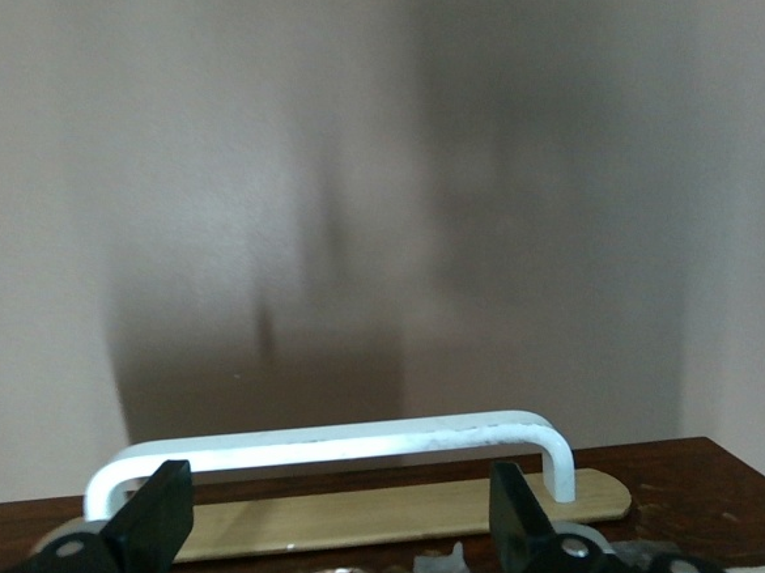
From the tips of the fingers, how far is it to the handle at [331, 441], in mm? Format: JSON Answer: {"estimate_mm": 12}
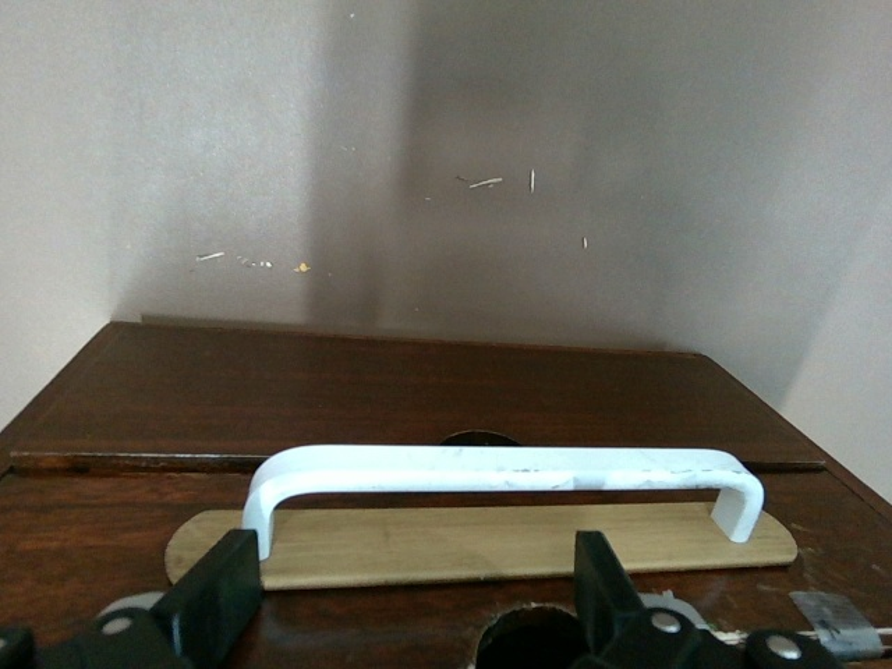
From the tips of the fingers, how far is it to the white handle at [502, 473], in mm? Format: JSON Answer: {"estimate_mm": 36}
